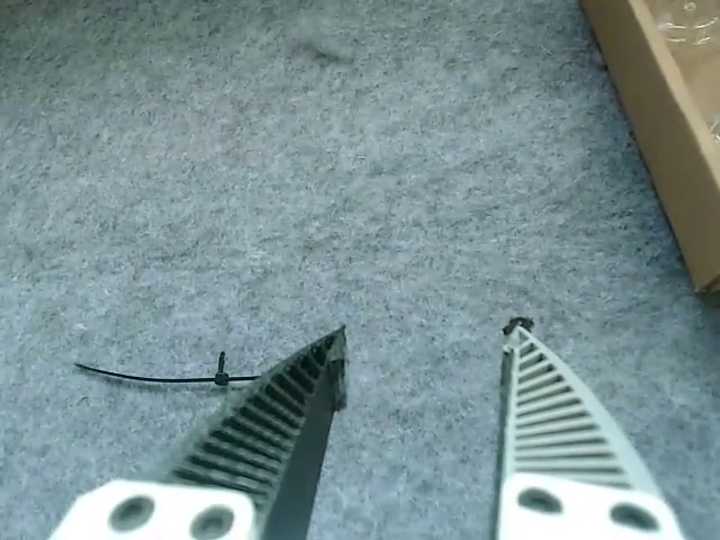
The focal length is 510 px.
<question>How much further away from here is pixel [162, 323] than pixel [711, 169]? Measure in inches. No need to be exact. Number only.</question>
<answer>3</answer>
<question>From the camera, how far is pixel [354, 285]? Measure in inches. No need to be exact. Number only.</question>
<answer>8</answer>
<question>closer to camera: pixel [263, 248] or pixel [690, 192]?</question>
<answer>pixel [690, 192]</answer>
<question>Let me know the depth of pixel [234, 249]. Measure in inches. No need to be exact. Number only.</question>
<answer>9</answer>
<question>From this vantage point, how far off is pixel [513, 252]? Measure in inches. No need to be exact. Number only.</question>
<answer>8</answer>
